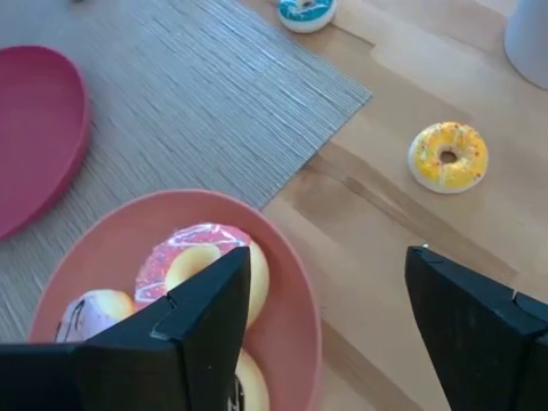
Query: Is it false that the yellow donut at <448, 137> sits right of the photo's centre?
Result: No
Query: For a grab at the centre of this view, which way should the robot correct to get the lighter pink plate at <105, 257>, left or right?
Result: Left
